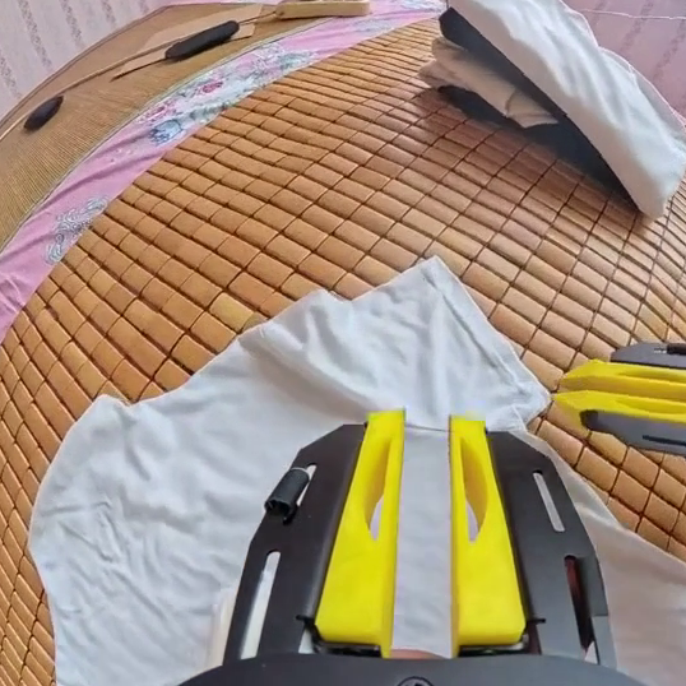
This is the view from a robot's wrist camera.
Tell me how far it is between pixel column 153, row 197 and pixel column 457, row 309.
Options: 14 inches | 7 inches
14 inches
camera to pixel column 565, row 367 distance pls
Options: 2 inches | 4 inches | 6 inches | 10 inches
10 inches
Pixel column 153, row 197 nearer to the lens than pixel column 211, row 477?
Options: Yes | No
No
Where along the depth axis is pixel column 325, row 162, counting from the camera?
Options: 15 inches | 41 inches | 24 inches | 69 inches
15 inches
Tell me the distance between pixel column 682, row 223 and pixel column 565, row 367.
Options: 13 inches | 1 inch | 3 inches | 6 inches
13 inches
If you measured straight from pixel column 325, row 162 to pixel column 211, row 477 with a ruler, what would you get?
Options: 13 inches | 23 inches
13 inches
Which one is deeper in the image, pixel column 682, row 223 or pixel column 221, row 466?
Options: pixel column 221, row 466 | pixel column 682, row 223
pixel column 682, row 223
